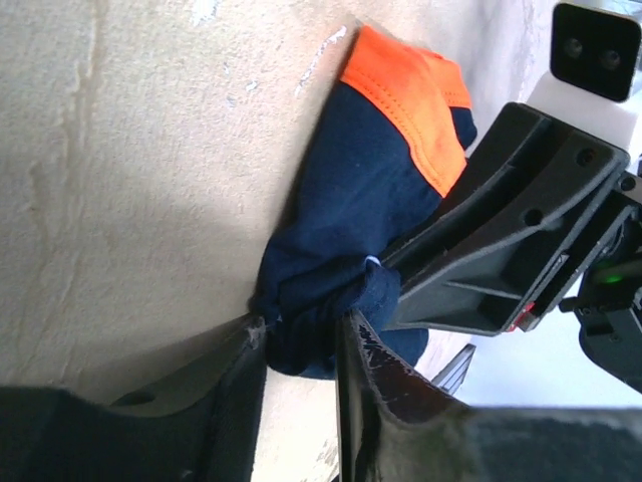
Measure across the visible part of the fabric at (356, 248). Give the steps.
Physical span ≈ 11.8 cm
Endpoints: (326, 378), (404, 45)
Span in the image = sqrt((404 - 326)^2 + (378 - 45)^2) = 342 px
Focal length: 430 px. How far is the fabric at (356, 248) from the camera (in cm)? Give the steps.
Depth = focal length * physical span / span in the image = 430 * 11.8 / 342 = 14.8 cm
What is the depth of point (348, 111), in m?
0.14
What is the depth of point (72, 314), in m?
0.09
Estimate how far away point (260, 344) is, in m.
0.11
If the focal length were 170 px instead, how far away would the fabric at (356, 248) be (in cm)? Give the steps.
Depth = focal length * physical span / span in the image = 170 * 11.8 / 342 = 5.9 cm
